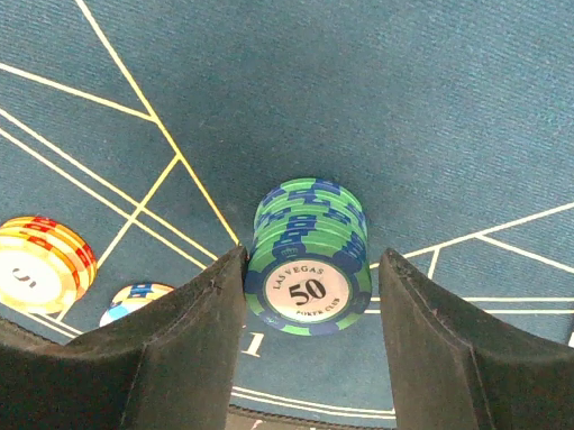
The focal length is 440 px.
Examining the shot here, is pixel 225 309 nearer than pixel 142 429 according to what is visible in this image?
No

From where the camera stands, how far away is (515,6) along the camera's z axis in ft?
0.38

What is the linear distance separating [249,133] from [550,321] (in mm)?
151

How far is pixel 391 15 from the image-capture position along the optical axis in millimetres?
121

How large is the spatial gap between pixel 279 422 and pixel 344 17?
0.21 metres

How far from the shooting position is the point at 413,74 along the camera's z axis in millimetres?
130

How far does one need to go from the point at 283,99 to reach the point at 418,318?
79 millimetres

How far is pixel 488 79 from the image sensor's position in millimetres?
128

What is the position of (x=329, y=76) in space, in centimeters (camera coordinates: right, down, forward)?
(1.3, -4.2, 13.2)

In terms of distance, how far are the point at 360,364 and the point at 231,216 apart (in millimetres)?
99

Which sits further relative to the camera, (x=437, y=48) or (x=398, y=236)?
(x=398, y=236)

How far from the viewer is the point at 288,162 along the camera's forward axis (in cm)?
15.0

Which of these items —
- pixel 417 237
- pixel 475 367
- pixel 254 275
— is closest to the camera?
pixel 475 367

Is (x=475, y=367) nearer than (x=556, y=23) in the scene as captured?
Yes

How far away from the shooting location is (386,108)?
0.14 metres

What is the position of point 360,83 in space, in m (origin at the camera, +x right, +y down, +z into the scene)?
(0.022, -0.040, 0.133)

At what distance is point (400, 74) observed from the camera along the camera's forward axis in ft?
0.43

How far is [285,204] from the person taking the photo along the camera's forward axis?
144mm

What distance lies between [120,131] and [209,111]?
1.24 inches

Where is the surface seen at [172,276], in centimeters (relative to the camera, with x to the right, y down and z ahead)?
(-4.7, 2.5, 18.5)

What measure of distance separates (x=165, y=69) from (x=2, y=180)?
0.08 metres

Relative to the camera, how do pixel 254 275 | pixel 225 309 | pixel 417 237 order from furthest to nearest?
pixel 417 237
pixel 254 275
pixel 225 309

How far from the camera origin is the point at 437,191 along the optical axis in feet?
0.50
